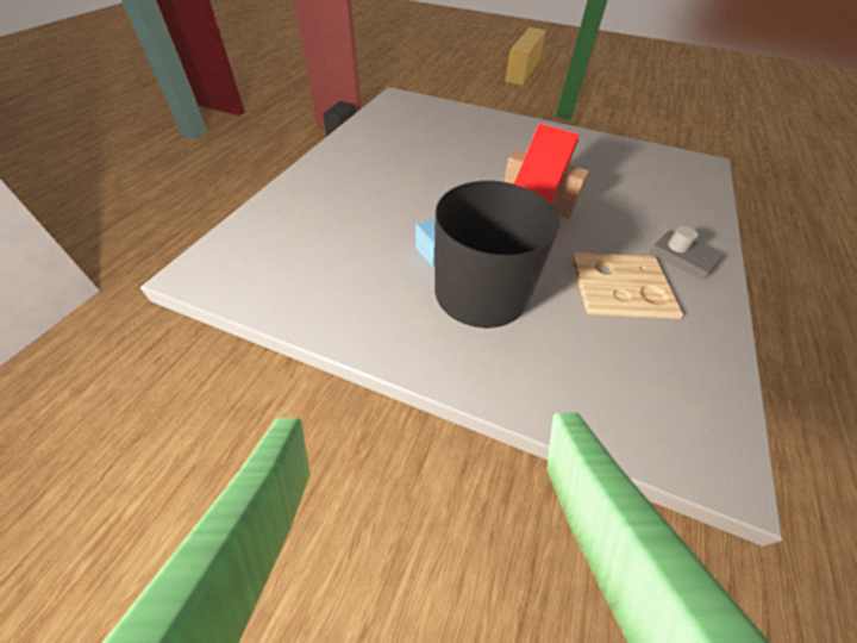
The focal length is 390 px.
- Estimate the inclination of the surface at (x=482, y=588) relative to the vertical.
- 90°
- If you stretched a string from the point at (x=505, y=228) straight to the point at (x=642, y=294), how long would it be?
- 20.8 centimeters
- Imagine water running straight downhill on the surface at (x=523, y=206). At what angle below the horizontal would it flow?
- 89°
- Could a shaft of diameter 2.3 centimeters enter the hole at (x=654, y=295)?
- yes
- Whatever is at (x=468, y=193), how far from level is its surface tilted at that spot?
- 89°
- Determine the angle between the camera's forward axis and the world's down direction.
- 39°
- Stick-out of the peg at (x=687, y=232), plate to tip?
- 2.5 centimeters
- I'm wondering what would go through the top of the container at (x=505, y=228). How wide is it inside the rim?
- 13.3 centimeters
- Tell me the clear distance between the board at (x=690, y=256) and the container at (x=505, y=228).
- 21.0 centimeters
